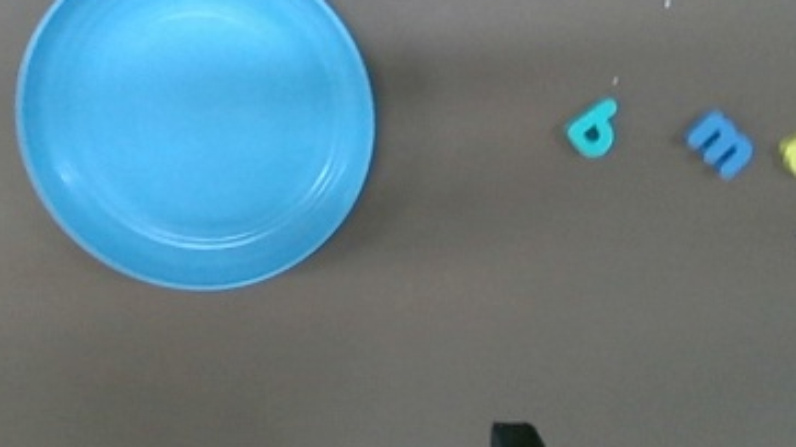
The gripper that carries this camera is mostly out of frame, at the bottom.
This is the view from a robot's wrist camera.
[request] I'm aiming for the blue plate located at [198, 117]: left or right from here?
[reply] left
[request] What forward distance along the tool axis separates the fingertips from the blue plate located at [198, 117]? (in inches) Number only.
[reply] 12.9
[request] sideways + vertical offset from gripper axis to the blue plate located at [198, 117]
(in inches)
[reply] left by 1.8, then up by 1.4
